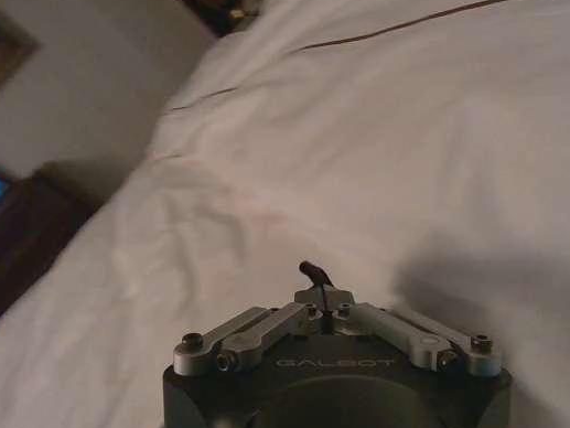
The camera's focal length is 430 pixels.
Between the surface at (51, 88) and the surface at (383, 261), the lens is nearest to the surface at (383, 261).
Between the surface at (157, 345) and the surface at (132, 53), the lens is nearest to the surface at (157, 345).
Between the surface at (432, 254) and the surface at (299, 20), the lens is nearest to the surface at (432, 254).
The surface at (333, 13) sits 47.5cm from the camera.
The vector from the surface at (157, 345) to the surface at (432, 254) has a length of 38.3cm.
